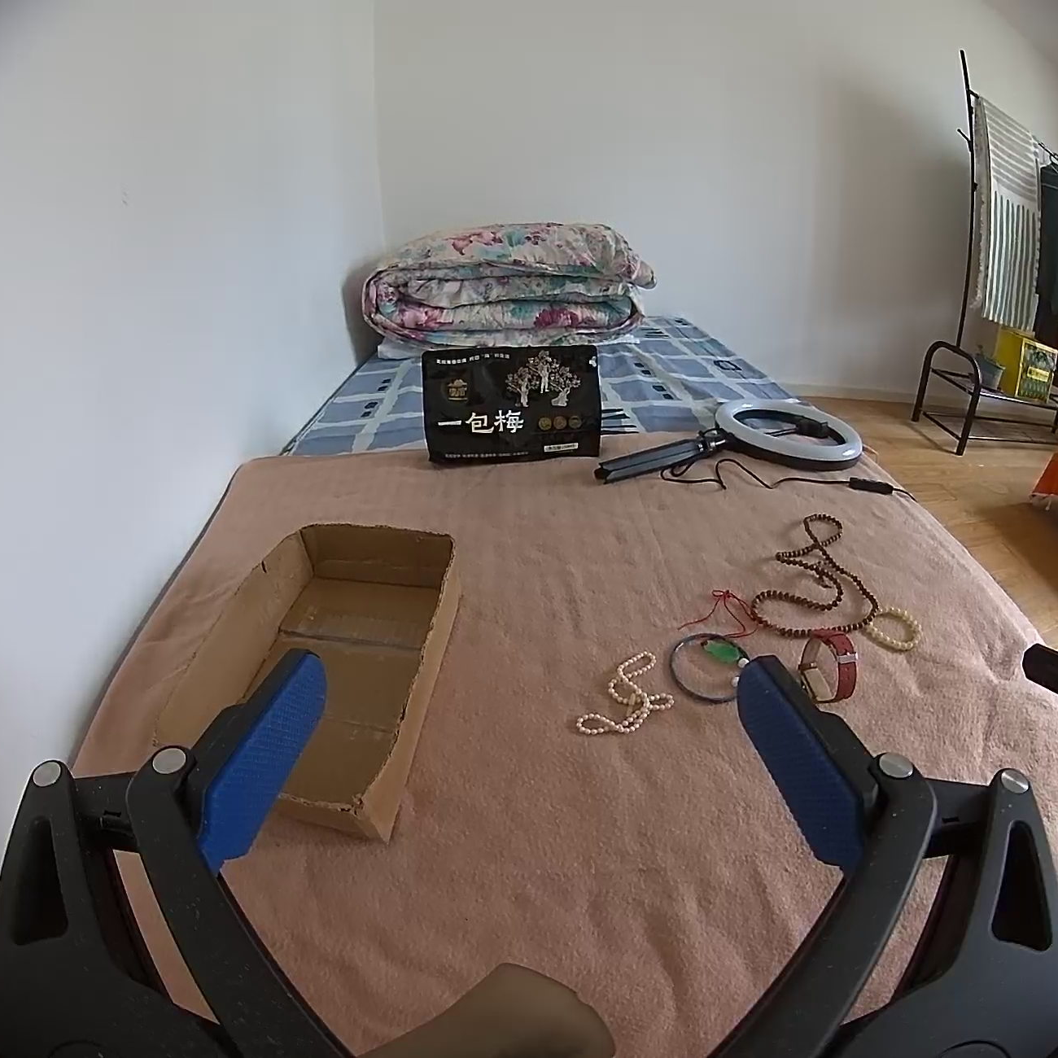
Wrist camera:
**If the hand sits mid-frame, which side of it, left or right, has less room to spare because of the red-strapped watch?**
right

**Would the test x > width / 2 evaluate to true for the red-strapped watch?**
yes

